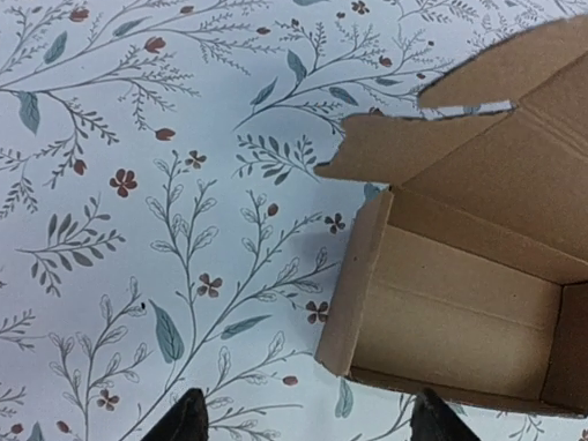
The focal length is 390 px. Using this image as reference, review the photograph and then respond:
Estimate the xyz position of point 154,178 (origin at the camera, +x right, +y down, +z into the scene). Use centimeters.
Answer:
(-8.3, -2.5, 22.3)

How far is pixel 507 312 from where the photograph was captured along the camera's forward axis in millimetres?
237

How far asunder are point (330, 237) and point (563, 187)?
5.49 inches

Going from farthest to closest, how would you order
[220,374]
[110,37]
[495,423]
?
[110,37] > [495,423] > [220,374]

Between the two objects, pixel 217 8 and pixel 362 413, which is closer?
pixel 362 413

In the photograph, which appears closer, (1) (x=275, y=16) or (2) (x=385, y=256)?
(2) (x=385, y=256)

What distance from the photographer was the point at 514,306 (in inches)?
9.38

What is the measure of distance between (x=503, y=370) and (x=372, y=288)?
0.11 meters

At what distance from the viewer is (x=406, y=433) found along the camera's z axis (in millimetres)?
209

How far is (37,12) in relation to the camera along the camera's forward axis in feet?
0.78

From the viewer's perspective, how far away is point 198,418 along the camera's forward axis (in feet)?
0.28

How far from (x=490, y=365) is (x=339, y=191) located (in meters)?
0.15

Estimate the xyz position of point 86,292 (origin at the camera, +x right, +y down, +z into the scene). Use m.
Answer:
(-0.116, 0.041, 0.197)

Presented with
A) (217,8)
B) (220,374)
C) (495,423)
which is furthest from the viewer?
(217,8)

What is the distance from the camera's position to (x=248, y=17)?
27.0 centimetres

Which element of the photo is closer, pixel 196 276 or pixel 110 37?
pixel 196 276

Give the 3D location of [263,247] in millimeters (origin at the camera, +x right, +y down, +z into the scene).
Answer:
(-17, 16, 225)

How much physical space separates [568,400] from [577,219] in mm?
151

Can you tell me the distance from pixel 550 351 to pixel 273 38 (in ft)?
1.02

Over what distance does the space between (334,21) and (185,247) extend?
21.0 cm

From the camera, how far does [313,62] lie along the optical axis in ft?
0.88

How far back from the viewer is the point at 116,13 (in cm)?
25.0

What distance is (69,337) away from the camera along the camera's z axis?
0.19 metres
